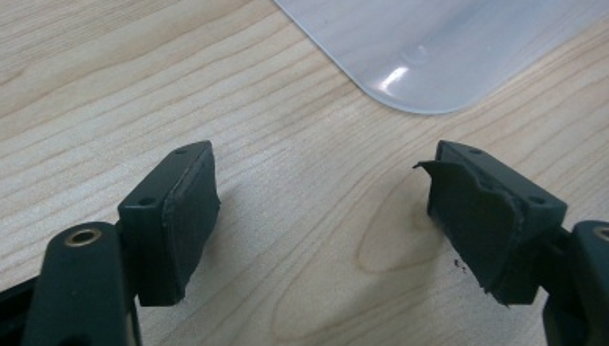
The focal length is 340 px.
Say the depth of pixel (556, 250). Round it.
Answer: 7cm
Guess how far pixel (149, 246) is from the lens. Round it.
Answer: 7cm
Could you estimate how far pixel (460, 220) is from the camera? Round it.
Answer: 8cm
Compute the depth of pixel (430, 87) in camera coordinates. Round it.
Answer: 13cm
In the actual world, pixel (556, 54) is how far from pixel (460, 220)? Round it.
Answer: 10cm
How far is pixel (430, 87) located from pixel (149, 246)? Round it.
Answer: 11cm
